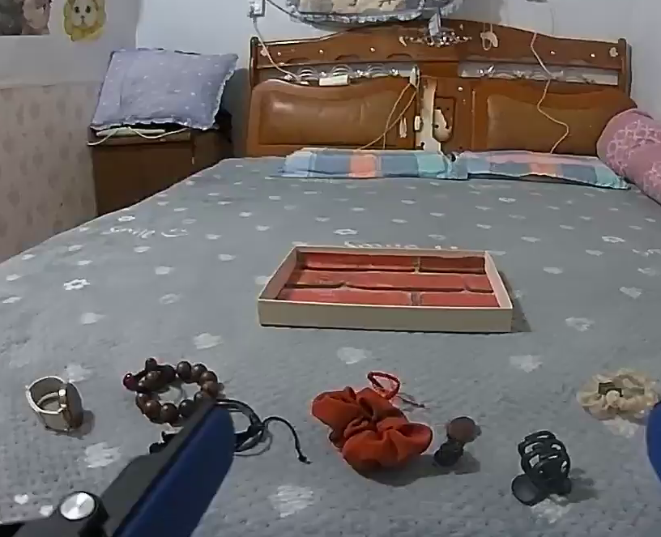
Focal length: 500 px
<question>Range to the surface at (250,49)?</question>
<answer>227.0 centimetres.</answer>
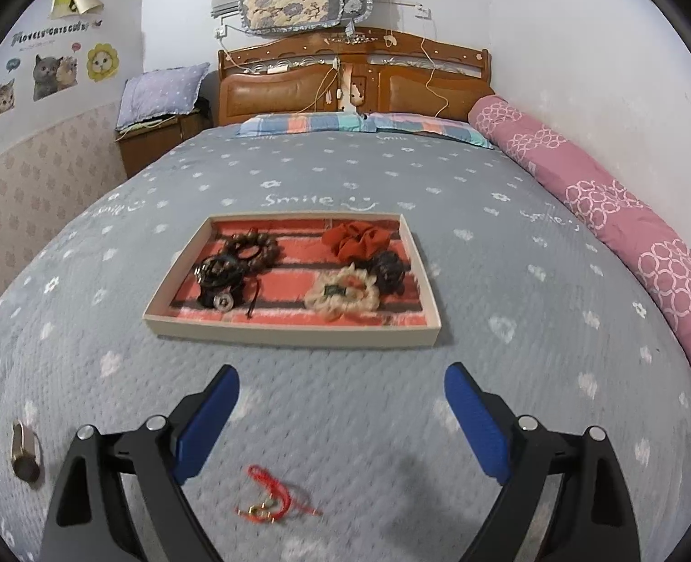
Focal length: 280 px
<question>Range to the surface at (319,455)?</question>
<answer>19.9 centimetres.</answer>
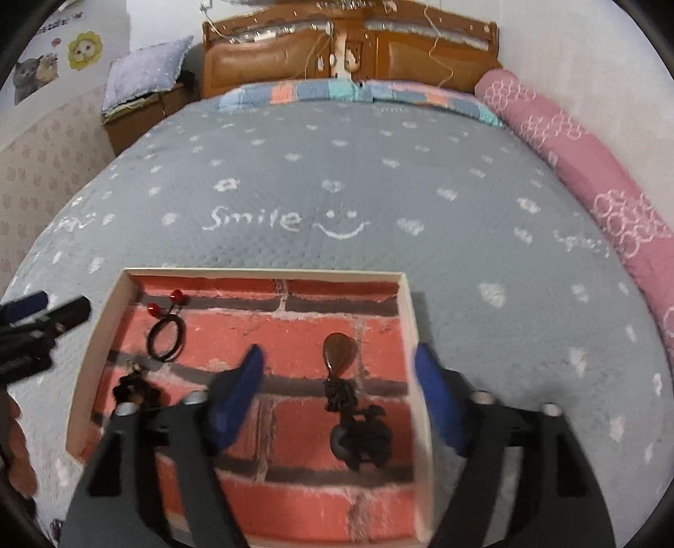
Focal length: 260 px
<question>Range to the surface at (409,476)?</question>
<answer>15.3 centimetres.</answer>
